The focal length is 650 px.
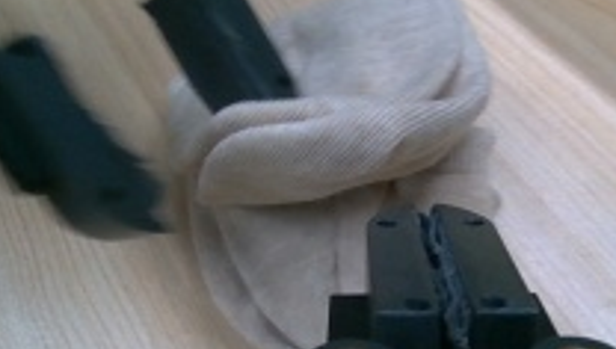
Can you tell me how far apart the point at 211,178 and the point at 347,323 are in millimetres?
56

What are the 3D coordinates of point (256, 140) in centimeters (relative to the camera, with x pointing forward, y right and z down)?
(11.6, -0.9, -0.6)

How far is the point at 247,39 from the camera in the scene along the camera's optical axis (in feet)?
0.464

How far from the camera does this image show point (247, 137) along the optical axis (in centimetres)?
11.7

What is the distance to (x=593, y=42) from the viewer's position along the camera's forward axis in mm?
203

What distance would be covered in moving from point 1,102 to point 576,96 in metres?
0.155

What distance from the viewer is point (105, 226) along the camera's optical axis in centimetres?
11.6

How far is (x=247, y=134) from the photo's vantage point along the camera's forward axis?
118 millimetres

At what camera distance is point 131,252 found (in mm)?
181

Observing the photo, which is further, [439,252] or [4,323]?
[4,323]

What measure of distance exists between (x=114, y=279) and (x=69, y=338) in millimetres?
18

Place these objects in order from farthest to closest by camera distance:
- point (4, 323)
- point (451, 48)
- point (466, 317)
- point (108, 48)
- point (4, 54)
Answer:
point (108, 48) → point (4, 323) → point (451, 48) → point (4, 54) → point (466, 317)

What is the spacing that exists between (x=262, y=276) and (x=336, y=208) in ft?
0.081

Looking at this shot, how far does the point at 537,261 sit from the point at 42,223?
13.8 centimetres

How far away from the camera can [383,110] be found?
115 millimetres

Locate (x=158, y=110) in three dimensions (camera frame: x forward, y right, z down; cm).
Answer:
(21.0, -4.6, -2.0)

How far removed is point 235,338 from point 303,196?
51 millimetres

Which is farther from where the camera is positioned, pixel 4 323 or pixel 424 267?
pixel 4 323

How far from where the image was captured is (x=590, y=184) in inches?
6.84

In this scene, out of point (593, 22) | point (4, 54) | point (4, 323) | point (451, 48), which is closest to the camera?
point (4, 54)

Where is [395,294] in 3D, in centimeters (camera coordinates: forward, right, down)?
(7.2, 1.0, 1.4)

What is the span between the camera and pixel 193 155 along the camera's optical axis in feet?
0.417
